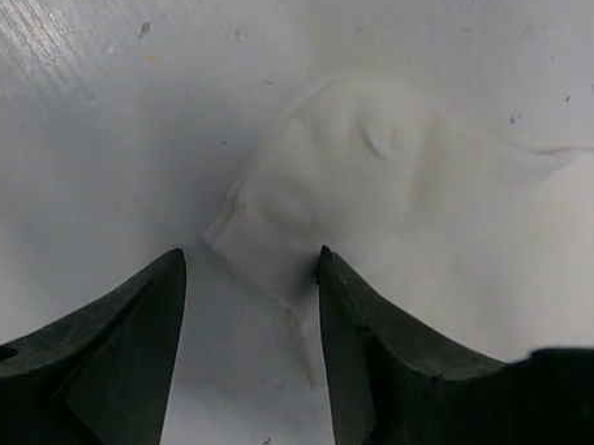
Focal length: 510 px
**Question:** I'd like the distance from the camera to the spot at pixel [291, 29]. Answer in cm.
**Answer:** 13.1 cm

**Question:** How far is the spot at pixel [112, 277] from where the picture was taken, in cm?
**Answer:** 14.9 cm

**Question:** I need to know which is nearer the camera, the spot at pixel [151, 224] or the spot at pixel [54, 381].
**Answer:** the spot at pixel [54, 381]

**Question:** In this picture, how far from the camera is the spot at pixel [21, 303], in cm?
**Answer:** 14.7 cm

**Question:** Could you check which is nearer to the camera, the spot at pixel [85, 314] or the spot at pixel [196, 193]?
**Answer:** the spot at pixel [85, 314]

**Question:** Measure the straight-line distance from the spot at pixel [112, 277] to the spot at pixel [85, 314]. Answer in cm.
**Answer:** 5.6 cm

